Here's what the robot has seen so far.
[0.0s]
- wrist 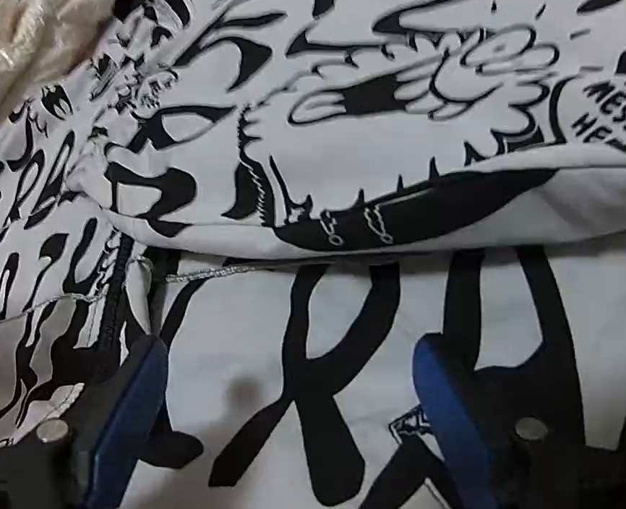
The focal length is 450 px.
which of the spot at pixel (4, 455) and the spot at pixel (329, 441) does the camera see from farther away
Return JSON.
{"answer": "spot at pixel (329, 441)"}
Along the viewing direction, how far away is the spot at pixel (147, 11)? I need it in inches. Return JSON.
{"answer_in": 13.9}
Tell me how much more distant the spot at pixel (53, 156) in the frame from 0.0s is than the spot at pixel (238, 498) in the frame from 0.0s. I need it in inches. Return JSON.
{"answer_in": 9.0}
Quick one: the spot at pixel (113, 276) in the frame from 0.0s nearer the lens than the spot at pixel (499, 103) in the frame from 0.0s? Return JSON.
{"answer": false}
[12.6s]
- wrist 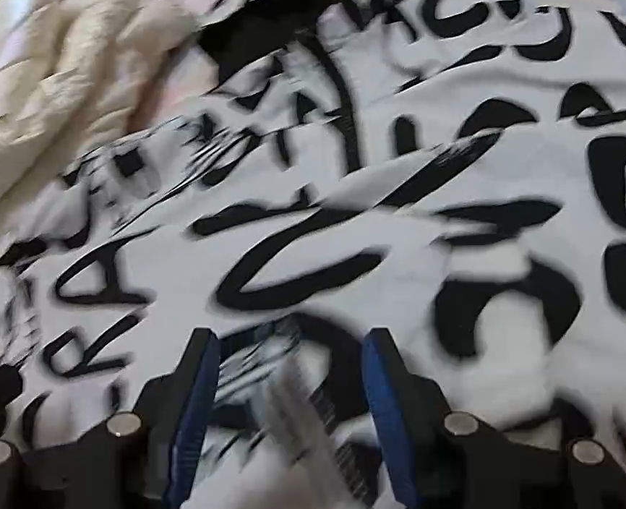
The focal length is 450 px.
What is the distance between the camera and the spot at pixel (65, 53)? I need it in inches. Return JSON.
{"answer_in": 12.9}
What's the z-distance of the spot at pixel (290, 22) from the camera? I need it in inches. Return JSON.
{"answer_in": 11.4}
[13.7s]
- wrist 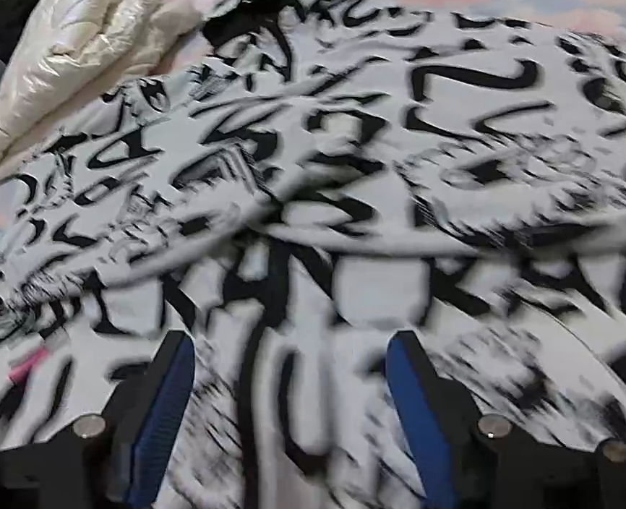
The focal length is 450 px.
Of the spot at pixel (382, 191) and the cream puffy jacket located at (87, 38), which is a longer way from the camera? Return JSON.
{"answer": "cream puffy jacket located at (87, 38)"}
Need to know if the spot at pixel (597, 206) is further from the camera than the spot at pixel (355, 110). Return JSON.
{"answer": false}
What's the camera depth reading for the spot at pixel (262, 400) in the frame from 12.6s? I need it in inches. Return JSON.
{"answer_in": 6.3}
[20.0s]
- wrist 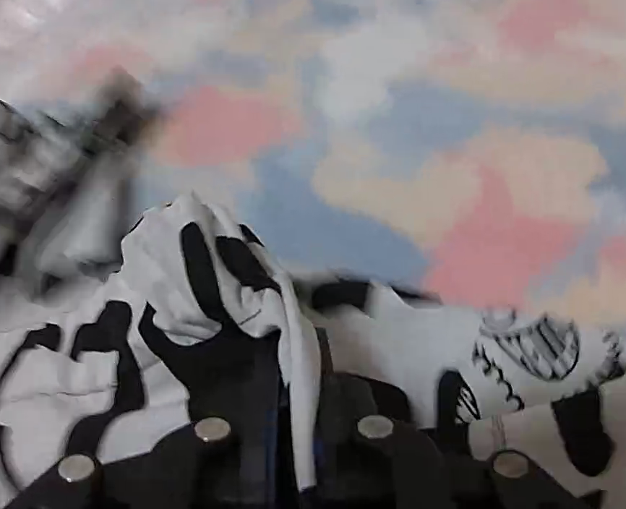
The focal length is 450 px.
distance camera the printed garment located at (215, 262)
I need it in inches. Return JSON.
{"answer_in": 5.5}
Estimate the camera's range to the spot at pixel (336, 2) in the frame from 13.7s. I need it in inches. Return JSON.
{"answer_in": 17.8}
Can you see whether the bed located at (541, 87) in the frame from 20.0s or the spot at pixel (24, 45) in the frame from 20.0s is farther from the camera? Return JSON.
{"answer": "spot at pixel (24, 45) in the frame from 20.0s"}
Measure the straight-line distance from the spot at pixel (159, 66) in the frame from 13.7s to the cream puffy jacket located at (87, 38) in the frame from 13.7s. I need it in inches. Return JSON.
{"answer_in": 5.2}
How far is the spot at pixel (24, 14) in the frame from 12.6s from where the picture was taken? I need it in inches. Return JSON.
{"answer_in": 11.9}
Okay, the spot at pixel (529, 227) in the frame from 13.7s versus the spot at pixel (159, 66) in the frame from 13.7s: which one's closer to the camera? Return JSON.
{"answer": "spot at pixel (529, 227) in the frame from 13.7s"}
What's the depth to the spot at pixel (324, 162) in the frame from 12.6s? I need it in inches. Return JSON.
{"answer_in": 9.6}
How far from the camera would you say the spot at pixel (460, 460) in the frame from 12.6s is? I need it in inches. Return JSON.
{"answer_in": 2.8}
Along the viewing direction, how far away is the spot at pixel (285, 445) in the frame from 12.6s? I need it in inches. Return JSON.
{"answer_in": 5.7}
